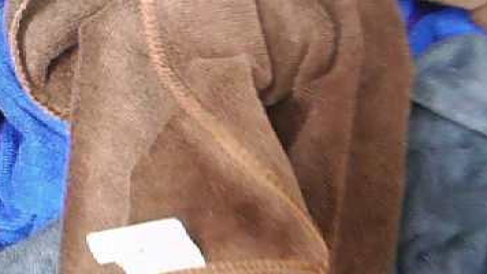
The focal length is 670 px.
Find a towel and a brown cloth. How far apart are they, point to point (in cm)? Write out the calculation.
Towel: at (431, 25), depth: about 29.4 cm
Brown cloth: at (219, 55), depth: about 24.2 cm
Difference in the image plane: about 9.7 cm
Depth difference = 29.4 - 24.2 = 5.2 cm
Distance = sqrt(difference in the image plane^2 + depth difference^2) = sqrt(9.7^2 + 5.2^2) = 11.0 cm
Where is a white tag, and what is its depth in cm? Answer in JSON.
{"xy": [158, 247], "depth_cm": 20.9}
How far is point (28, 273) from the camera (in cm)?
25.3
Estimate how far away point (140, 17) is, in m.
0.242
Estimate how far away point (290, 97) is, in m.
0.248
